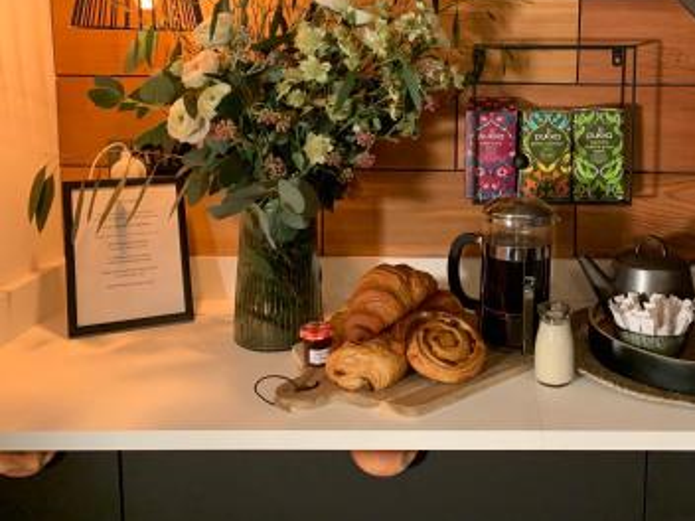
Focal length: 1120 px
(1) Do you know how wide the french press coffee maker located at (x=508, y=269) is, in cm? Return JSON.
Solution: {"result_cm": 14.3}
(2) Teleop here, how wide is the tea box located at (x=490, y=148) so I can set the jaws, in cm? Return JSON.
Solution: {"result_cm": 7.7}
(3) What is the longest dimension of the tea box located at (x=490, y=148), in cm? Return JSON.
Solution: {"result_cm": 15.8}
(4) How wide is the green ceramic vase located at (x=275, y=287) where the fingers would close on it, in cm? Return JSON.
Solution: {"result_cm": 11.8}
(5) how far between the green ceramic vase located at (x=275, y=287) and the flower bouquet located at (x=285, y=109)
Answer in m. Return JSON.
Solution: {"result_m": 0.259}
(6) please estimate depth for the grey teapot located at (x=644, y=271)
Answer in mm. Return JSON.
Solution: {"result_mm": 1580}
